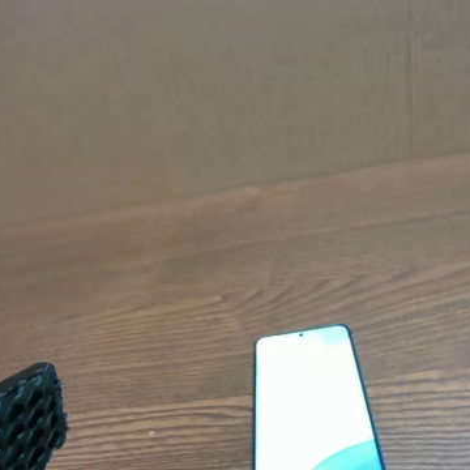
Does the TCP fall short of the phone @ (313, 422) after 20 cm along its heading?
no
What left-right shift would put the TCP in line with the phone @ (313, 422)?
3.0 cm right
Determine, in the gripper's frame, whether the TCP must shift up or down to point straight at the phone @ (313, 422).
down
